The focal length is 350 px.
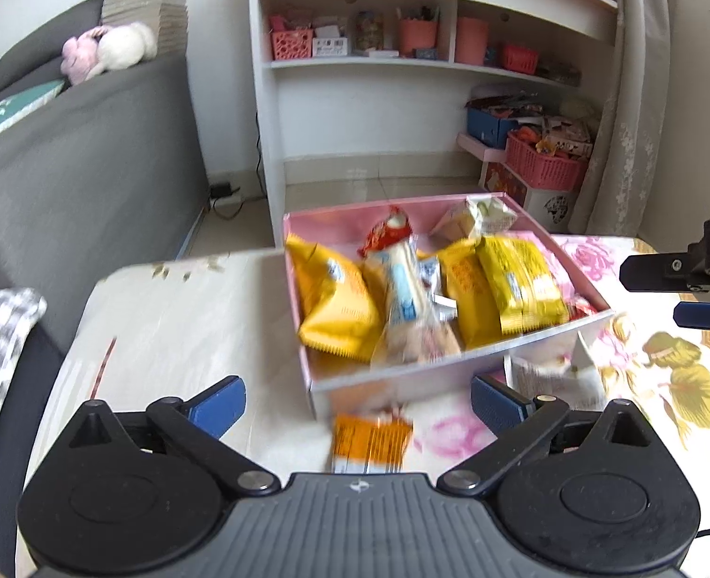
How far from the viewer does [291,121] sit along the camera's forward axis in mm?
1022

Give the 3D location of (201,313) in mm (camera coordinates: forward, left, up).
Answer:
(293, 139, -22)

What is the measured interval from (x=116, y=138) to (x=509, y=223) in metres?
0.620

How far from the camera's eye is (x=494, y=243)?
0.266 meters

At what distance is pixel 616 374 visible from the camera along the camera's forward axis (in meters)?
0.238

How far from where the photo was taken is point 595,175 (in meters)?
0.714

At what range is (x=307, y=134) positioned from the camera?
1.066 m

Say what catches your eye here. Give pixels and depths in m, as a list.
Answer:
- grey sofa (79, 165): 0.369 m
- pink box (460, 367): 0.212 m
- orange snack pack (368, 442): 0.202 m
- white-blue pack (406, 301): 0.234 m
- white wrapper (556, 377): 0.190 m

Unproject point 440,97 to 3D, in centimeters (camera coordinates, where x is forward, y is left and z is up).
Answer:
(102.1, -28.4, 64.3)

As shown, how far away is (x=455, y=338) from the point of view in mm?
258

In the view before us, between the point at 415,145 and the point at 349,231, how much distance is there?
0.931m

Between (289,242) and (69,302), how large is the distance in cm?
34.8

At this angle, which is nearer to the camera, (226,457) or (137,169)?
(226,457)

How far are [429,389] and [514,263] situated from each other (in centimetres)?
11.6

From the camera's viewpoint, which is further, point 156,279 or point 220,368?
point 156,279

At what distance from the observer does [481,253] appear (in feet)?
0.882

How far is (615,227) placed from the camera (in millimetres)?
719

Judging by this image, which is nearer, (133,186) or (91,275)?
(91,275)
